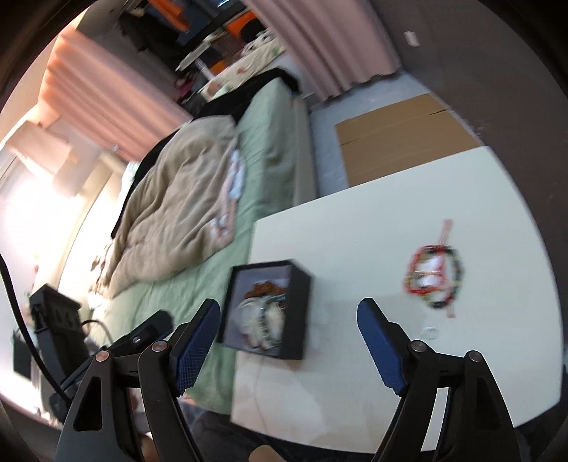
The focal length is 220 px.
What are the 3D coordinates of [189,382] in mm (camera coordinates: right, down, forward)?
(-40, 56, 69)

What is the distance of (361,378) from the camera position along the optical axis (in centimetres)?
19.8

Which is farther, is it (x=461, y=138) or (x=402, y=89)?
(x=402, y=89)

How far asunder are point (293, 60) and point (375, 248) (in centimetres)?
147.7

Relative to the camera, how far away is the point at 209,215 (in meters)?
0.485

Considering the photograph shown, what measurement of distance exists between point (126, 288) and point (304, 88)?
1676 millimetres

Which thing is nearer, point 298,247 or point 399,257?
point 399,257

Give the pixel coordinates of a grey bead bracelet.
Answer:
(263, 321)

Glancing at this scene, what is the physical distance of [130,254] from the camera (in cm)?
67.0

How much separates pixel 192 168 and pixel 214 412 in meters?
0.640

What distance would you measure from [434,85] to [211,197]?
1293 millimetres

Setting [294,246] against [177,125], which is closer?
[294,246]

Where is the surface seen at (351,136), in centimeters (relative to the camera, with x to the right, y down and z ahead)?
(35.7, -59.9, 107.0)

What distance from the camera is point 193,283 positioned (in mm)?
459

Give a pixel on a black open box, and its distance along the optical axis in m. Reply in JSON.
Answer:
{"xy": [305, 313], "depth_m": 0.266}

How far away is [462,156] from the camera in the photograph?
0.227 metres

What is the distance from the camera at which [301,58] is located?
41.47 inches

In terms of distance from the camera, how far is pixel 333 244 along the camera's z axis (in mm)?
303

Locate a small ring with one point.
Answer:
(431, 332)

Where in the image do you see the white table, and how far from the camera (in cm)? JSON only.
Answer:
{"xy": [355, 231], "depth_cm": 29.2}

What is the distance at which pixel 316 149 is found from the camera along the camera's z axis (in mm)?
1190
